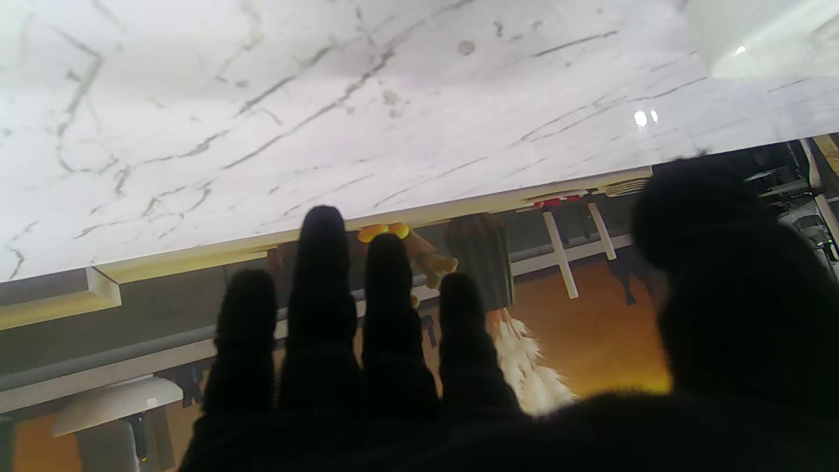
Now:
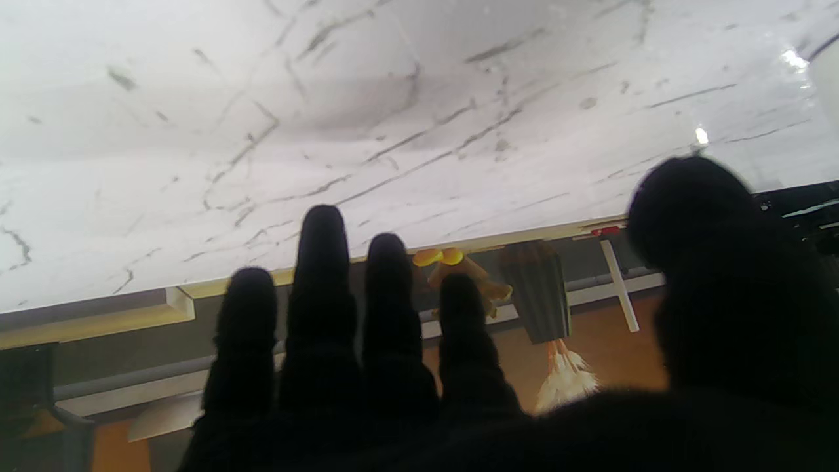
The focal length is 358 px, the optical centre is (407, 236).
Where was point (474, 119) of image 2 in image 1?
[343, 62]
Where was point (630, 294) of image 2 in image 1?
[571, 262]
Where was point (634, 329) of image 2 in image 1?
[574, 296]
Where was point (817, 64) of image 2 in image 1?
[691, 12]
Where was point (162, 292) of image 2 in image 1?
[80, 277]
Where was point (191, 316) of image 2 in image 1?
[118, 302]
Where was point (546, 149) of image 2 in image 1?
[441, 103]
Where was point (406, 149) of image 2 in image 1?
[279, 99]
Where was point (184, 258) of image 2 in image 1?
[72, 233]
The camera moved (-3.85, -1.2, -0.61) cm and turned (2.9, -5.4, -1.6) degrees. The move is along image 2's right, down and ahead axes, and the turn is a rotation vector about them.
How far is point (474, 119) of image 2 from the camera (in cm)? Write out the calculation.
Match in image 1: (343, 62)
Lens distortion: small
Corrected for the turn = (343, 62) rotated by (-2.9, 5.4, 1.6) degrees = (383, 85)
Parallax in x = 383 - 474 = -91 px
Pixels from centre = 383 - 407 = -24 px
Depth = (focal length × move right - pixels from centre × move ahead) / parallax = (358 × (-3.85) - (-24) × (-0.61)) / (-91) = (-1378.3 - 14.64) / (-91) = -1392.94 / (-91) = 15.3 cm
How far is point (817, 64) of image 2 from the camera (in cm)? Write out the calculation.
Match in image 1: (691, 12)
Lens distortion: too large to triangulate
Estimated depth ≈ 15.2 cm
